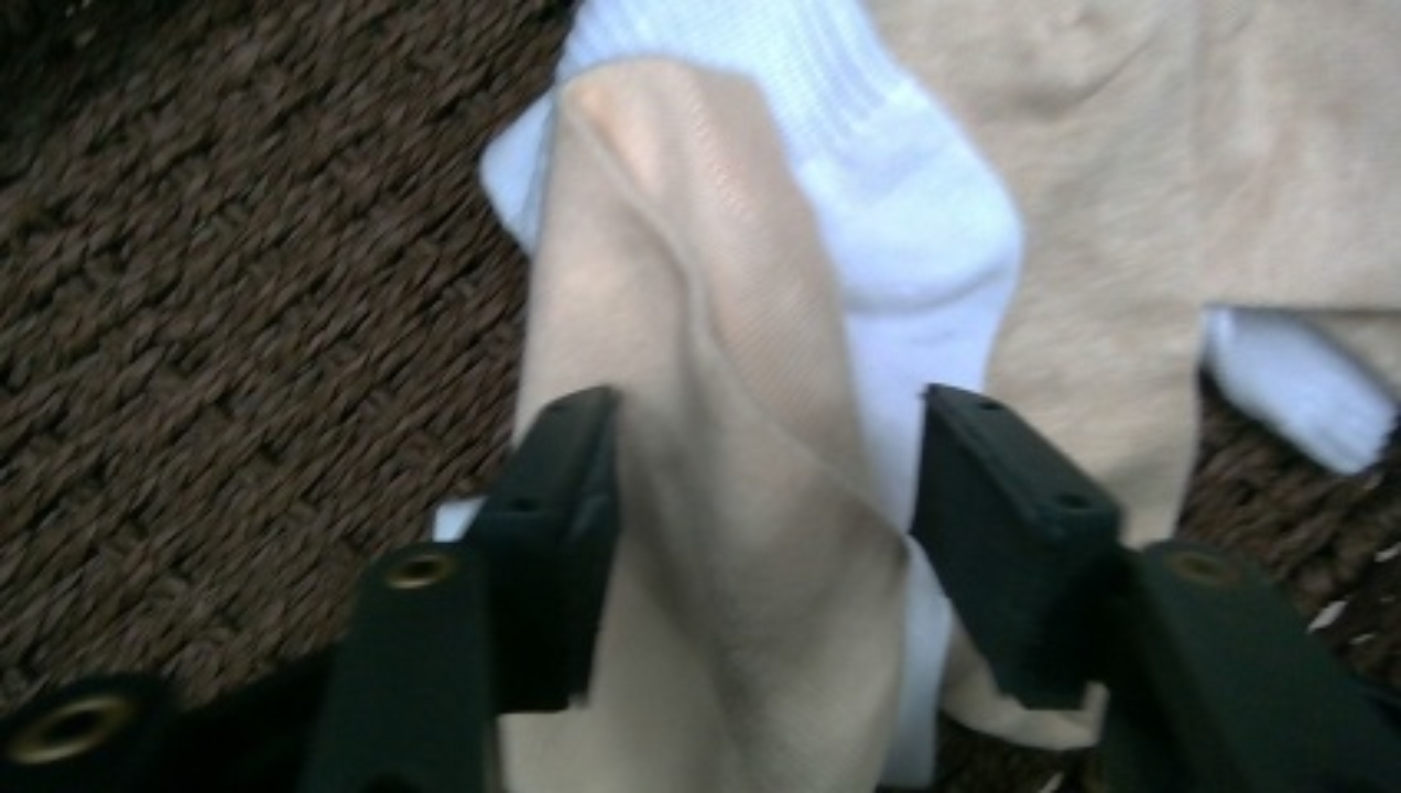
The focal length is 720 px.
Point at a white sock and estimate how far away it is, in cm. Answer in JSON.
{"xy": [1296, 384], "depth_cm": 14.2}
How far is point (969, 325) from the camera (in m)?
0.132
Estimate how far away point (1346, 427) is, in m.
0.142
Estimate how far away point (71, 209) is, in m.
0.133
